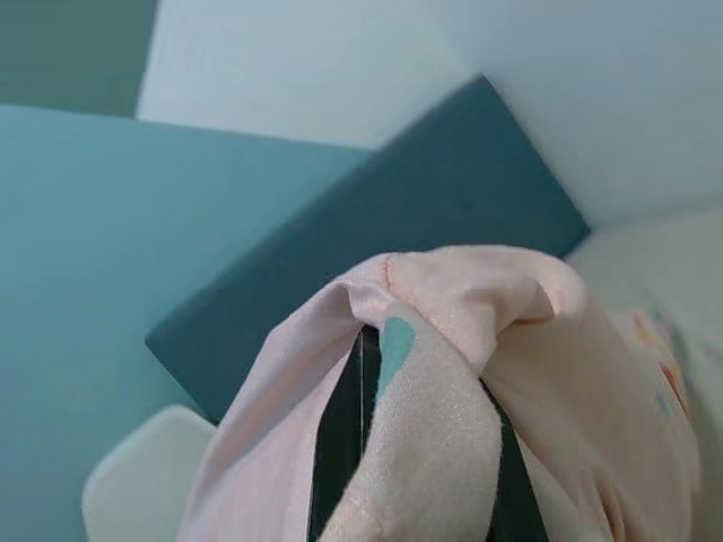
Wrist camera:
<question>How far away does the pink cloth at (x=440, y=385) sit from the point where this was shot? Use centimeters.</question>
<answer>It's 6.4 centimeters away.</answer>
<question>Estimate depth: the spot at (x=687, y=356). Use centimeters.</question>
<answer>The camera is 54.0 centimeters from the spot at (x=687, y=356).</answer>
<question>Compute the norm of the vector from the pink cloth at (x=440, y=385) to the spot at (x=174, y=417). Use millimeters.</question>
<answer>Looks like 851 millimeters.</answer>
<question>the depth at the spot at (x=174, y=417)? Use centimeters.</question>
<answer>It's roughly 80.2 centimeters from the lens.</answer>
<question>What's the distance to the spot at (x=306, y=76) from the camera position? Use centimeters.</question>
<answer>Its depth is about 91.9 centimeters.</answer>
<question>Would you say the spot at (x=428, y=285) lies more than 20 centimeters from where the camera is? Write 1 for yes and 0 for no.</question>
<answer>0</answer>
